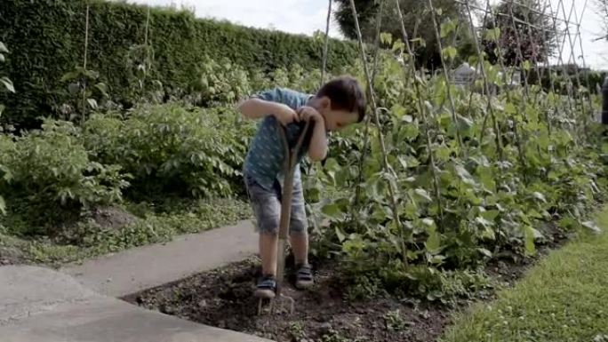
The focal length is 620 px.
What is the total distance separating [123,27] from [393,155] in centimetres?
579

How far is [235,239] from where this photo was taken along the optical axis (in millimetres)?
4512

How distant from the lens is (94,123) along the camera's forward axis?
6.00m

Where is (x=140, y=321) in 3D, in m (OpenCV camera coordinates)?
(-0.71, 0.65, 2.67)

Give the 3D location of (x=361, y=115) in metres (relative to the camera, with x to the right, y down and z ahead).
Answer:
(0.27, -0.26, 2.91)

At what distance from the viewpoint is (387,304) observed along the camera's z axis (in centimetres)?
300

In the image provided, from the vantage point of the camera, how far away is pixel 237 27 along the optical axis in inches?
410

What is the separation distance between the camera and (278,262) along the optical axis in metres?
2.86

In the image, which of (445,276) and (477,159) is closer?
(445,276)

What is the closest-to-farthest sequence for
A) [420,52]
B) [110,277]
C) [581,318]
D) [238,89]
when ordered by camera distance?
[581,318]
[110,277]
[238,89]
[420,52]

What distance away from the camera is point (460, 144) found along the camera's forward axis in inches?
166

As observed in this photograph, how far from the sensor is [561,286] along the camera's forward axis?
3328 millimetres

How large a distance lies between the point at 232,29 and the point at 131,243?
6658 millimetres

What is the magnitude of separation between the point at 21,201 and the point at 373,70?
9.59 feet

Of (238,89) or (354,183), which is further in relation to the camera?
(238,89)

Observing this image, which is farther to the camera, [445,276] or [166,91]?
[166,91]

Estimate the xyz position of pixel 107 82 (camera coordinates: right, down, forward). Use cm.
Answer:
(-259, -117, 809)

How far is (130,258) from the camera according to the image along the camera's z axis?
154 inches

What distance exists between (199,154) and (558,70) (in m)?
7.26

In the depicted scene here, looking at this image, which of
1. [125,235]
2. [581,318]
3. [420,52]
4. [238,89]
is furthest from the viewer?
[420,52]

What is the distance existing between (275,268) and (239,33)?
318 inches

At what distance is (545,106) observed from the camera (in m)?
6.31

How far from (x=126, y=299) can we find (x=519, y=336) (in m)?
1.88
